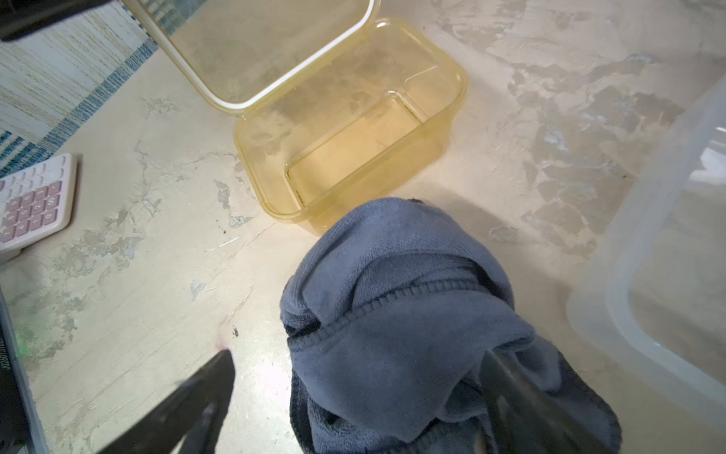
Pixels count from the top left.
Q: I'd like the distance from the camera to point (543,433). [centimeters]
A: About 6.6 cm
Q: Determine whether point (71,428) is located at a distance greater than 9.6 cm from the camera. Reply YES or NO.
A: YES
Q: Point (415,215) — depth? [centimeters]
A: About 14.2 cm
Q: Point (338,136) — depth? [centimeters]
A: About 26.8 cm
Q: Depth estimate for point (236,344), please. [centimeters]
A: About 21.6 cm
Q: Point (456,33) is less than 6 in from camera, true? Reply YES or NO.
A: NO
